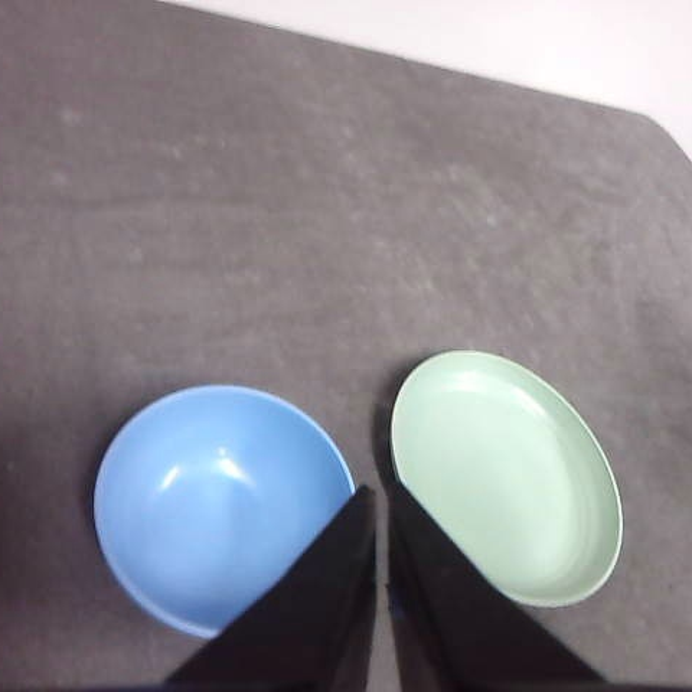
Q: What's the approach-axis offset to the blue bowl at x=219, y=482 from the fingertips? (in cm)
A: Looks like 23.6 cm.
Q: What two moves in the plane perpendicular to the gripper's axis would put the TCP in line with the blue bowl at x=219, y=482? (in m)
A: Move 0.099 m to the left and 0.143 m down.
